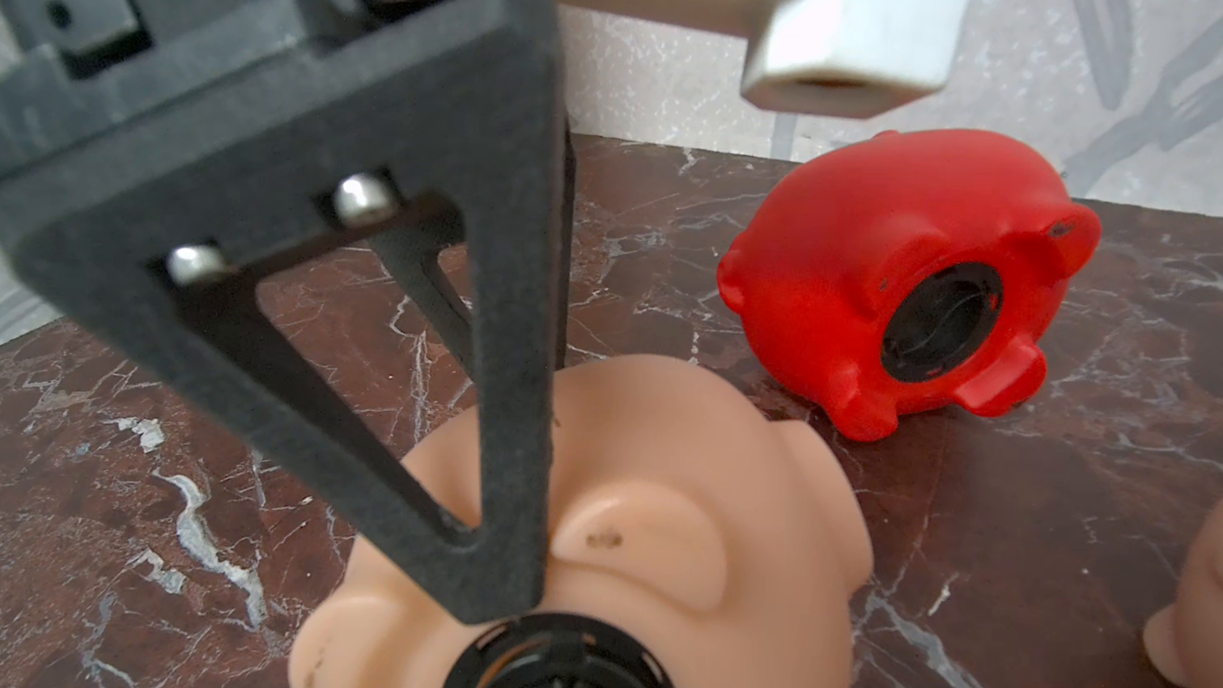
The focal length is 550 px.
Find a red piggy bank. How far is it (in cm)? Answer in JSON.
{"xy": [898, 269], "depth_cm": 16.9}
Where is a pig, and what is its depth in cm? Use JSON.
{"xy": [709, 536], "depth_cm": 8.9}
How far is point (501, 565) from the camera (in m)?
0.086
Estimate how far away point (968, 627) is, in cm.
17.1
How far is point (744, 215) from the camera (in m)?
0.398
